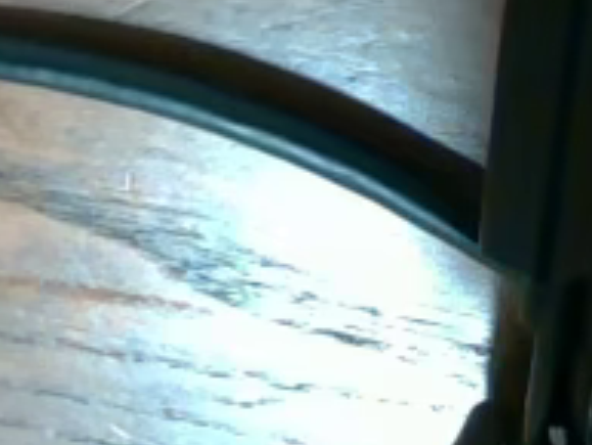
<question>If you stretched a string from the spot at column 486, row 290 straight to the spot at column 59, row 4, how long would it be? Measure in centimeters.</question>
<answer>Roughly 4.7 cm.</answer>
<question>From this vantage point, how far off is the spot at column 538, row 391? Measure in centimeters.</question>
<answer>Close to 7.9 cm.</answer>
<question>the spot at column 507, row 105 vs the spot at column 59, row 4, which is further away</question>
<answer>The spot at column 59, row 4 is the farther one.</answer>
<question>Tell me the distance from the camera to the spot at column 486, row 290. Measure in centimeters.</question>
<answer>Roughly 9.3 cm from the viewpoint.</answer>
<question>am i right that the spot at column 38, row 412 is further from camera than the spot at column 305, row 16
(yes/no)</question>
<answer>Yes.</answer>
<question>the depth at the spot at column 151, row 121? Measure in centimeters.</question>
<answer>Maybe 9.8 cm.</answer>
<question>If you measured straight from the spot at column 38, row 412 to the spot at column 507, row 105 with a ruler, what would you get? Measure in centimeters.</question>
<answer>Close to 7.3 cm.</answer>
